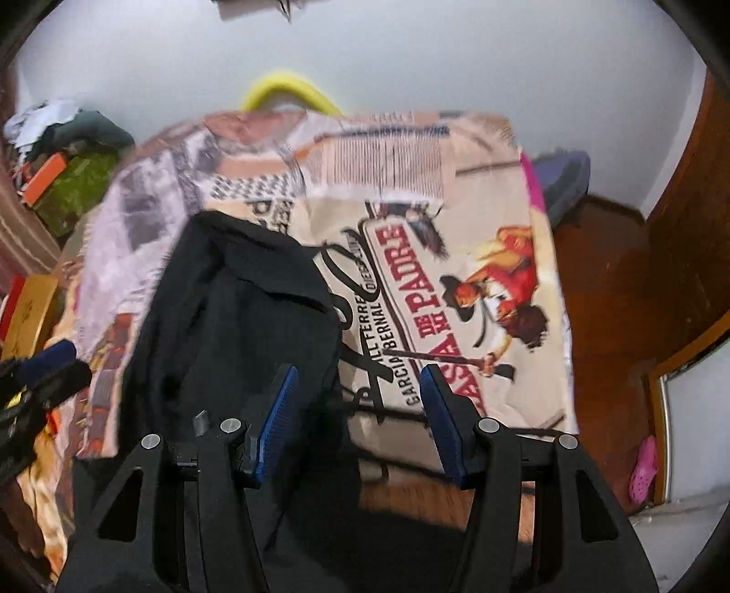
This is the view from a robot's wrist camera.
Operator: I'd like the distance from the camera to the spot near x=456, y=183. I need it in centimetres. No need to be exact.
Robot: 35
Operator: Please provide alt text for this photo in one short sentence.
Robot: Two black gripper fingers are positioned before a dark garment lying on a surface printed with text and illustrations.
Operator: How far into the scene is point x=421, y=360, counting from the camera, in centimetres? No need to be exact.
Robot: 25
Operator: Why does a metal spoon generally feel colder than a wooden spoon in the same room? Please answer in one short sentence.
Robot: Metal conducts heat away from the skin more quickly than wood does.
Operator: Is point x=158, y=195 less than 59 centimetres from the camera? True or false?
Robot: true
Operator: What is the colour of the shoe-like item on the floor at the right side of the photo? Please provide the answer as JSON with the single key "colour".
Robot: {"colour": "pink"}
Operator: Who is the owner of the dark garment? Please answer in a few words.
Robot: The photo cannot show that.
